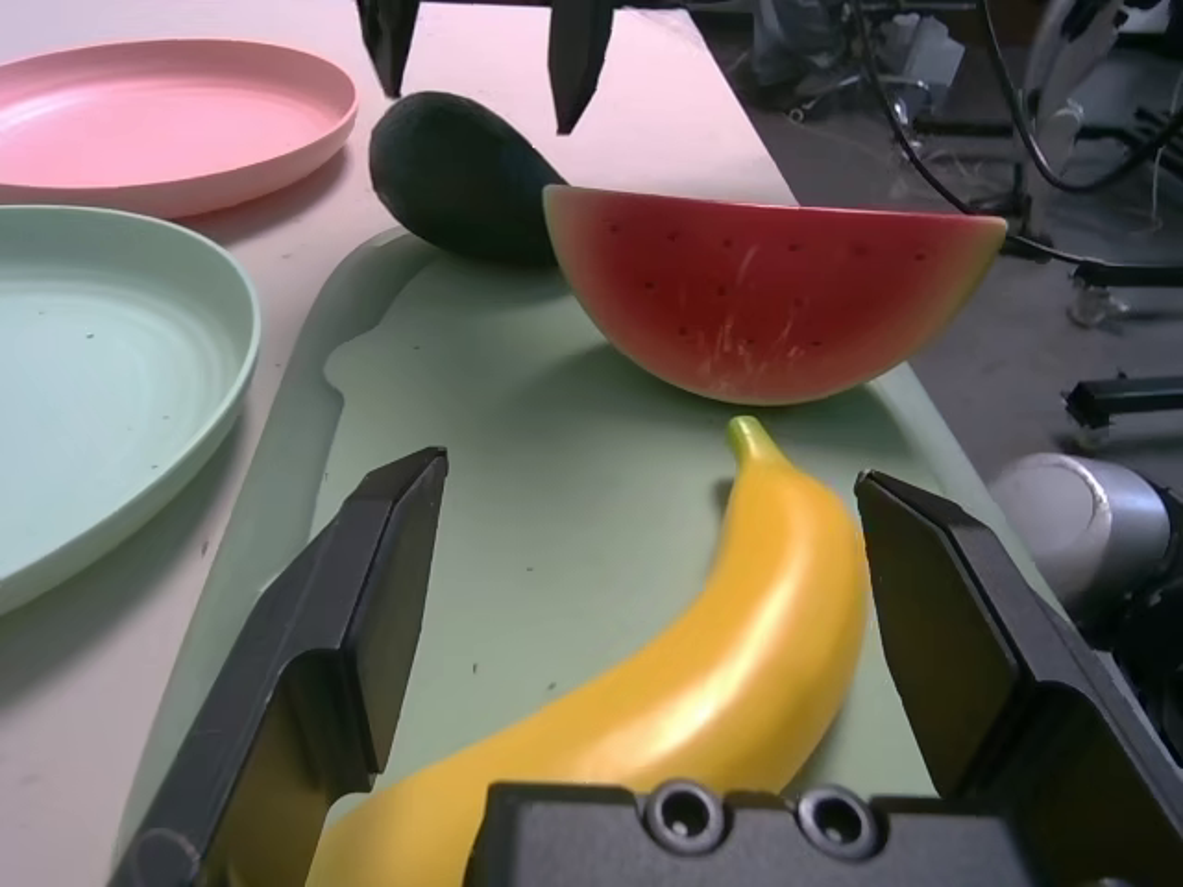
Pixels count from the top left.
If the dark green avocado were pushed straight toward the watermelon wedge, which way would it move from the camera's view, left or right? Right.
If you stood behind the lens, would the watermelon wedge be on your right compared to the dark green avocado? Yes.
